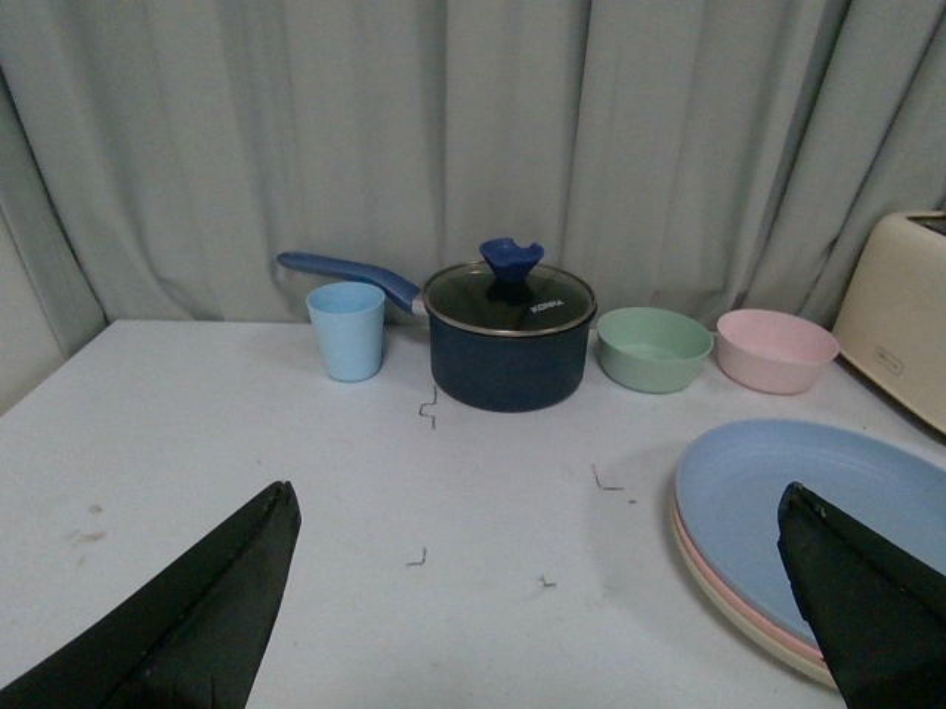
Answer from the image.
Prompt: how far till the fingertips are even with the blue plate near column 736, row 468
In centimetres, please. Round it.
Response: About 29 centimetres.

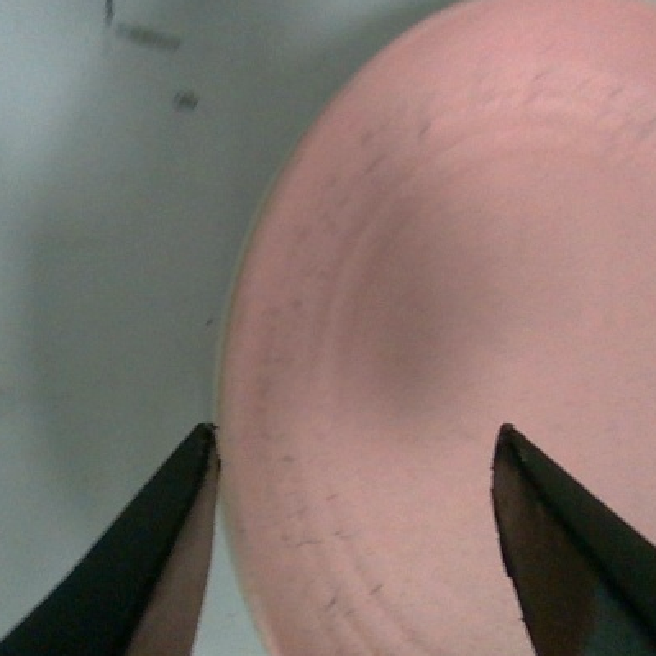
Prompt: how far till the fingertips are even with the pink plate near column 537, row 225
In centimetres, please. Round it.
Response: About 10 centimetres.

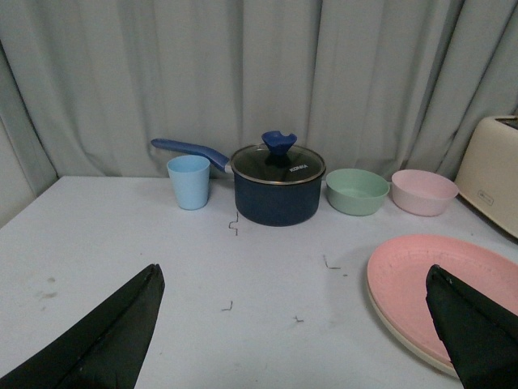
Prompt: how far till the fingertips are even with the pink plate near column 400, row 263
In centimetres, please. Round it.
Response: About 28 centimetres.

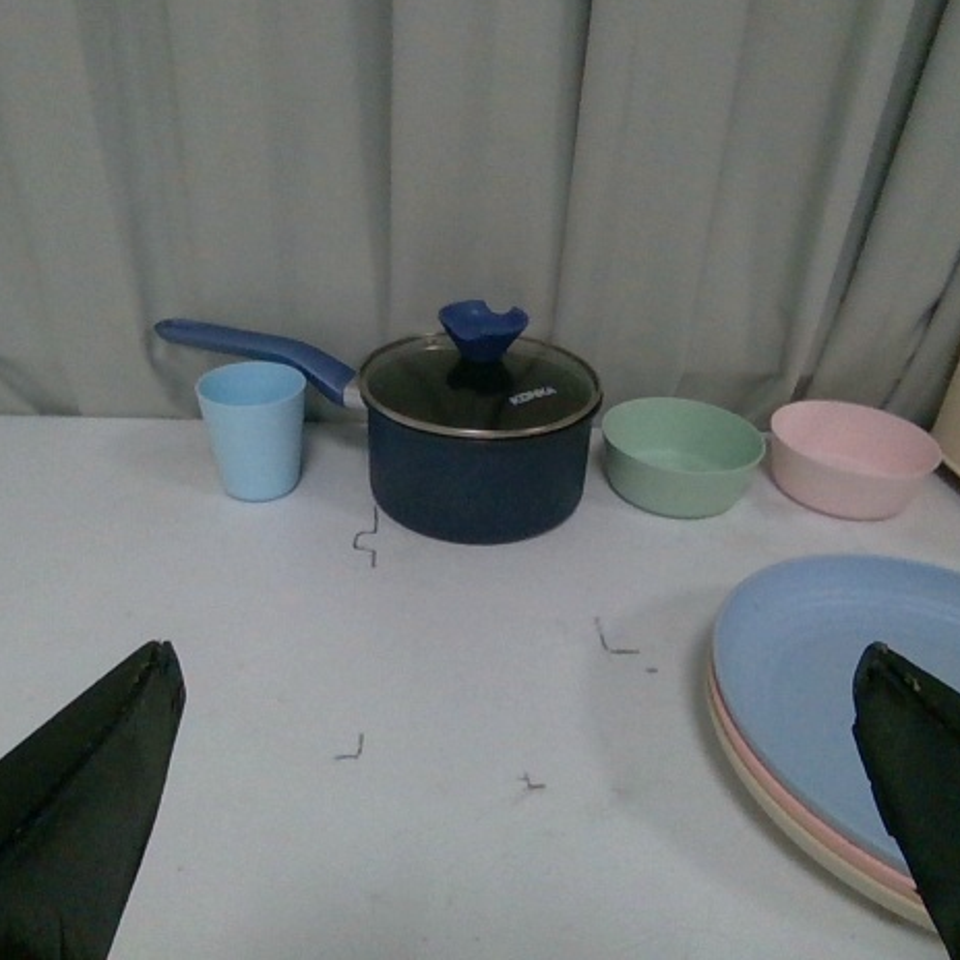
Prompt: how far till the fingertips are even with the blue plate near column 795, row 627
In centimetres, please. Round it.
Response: About 29 centimetres.

